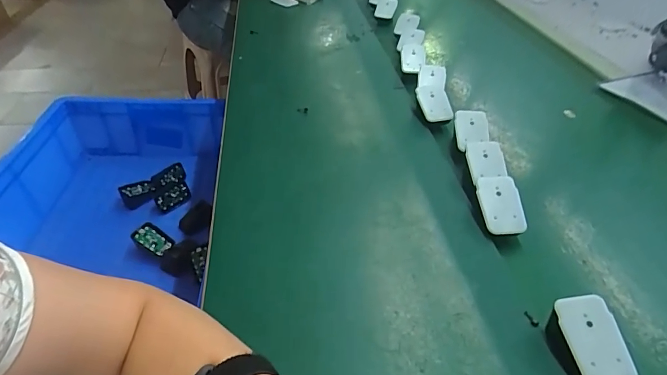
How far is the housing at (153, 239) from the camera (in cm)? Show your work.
Edges: (137, 228), (167, 251)
True size ≈ 6.7 cm
Size in the image = √((167 - 137)² + (251 - 228)²) = 38 px
Focal length ≈ 400 px
Depth = focal length · true size / size in the image = 400 · 6.7 / 38 = 70.5 cm
